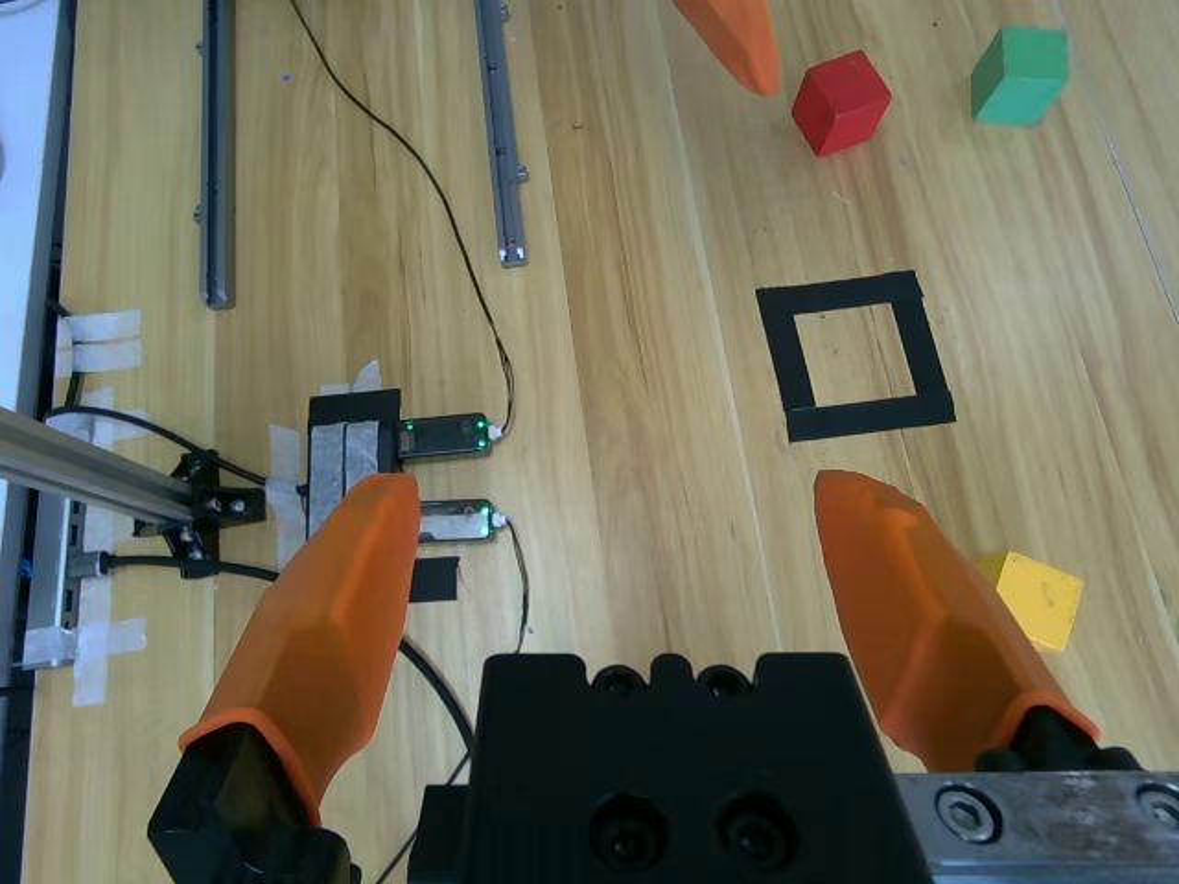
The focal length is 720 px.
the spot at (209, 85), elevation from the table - 16mm
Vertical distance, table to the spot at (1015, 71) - 41mm
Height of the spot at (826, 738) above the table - 336mm
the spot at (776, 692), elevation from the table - 331mm
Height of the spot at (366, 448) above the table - 17mm
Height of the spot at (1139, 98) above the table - 0mm
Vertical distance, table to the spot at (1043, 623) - 38mm
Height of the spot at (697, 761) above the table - 337mm
